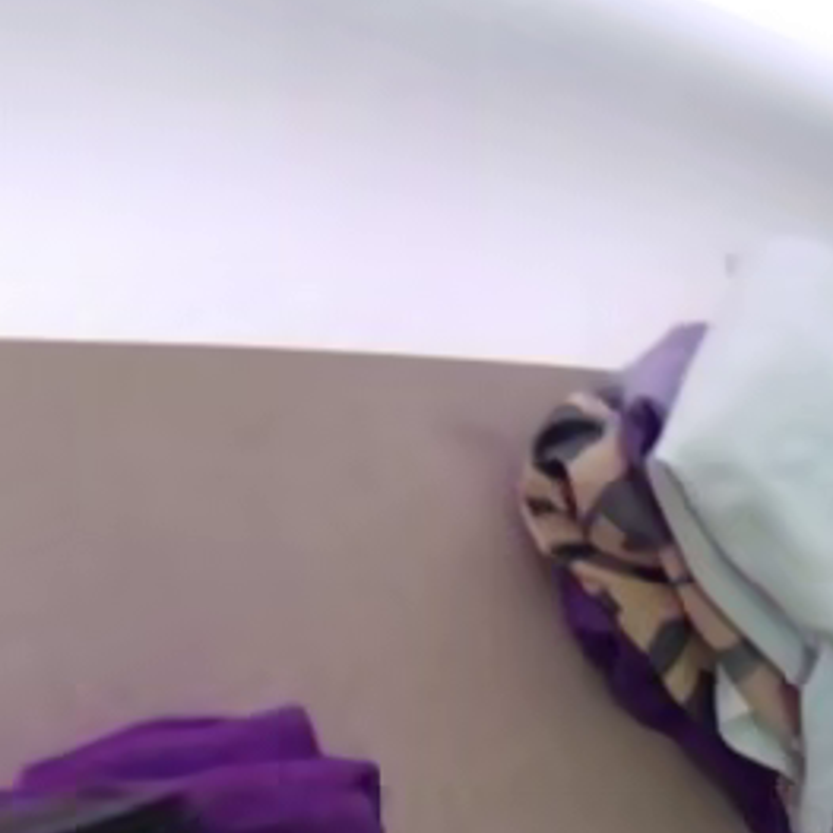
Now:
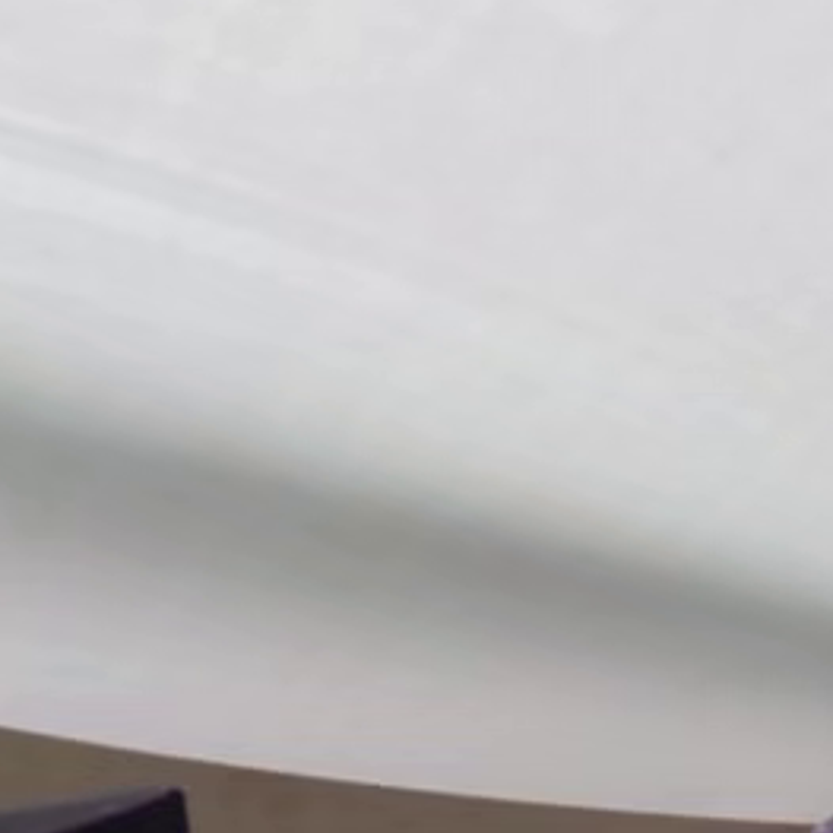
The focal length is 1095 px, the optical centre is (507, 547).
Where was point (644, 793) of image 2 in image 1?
[355, 317]
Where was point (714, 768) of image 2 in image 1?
[465, 283]
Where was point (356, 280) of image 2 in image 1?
out of view
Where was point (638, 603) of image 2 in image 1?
[306, 19]
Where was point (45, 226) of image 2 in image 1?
out of view
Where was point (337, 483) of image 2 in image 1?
out of view
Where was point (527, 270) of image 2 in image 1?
out of view
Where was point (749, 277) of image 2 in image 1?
out of view
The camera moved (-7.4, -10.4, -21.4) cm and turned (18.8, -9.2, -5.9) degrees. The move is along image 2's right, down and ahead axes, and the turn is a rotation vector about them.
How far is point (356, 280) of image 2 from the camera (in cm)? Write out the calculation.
Match in image 1: out of view, so can't triangulate
Depth by eye ≈ 41.1 cm
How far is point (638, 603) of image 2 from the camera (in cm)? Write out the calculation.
Match in image 1: (306, 19)
Lens distortion: too large to triangulate
Depth by eye ≈ 64.3 cm
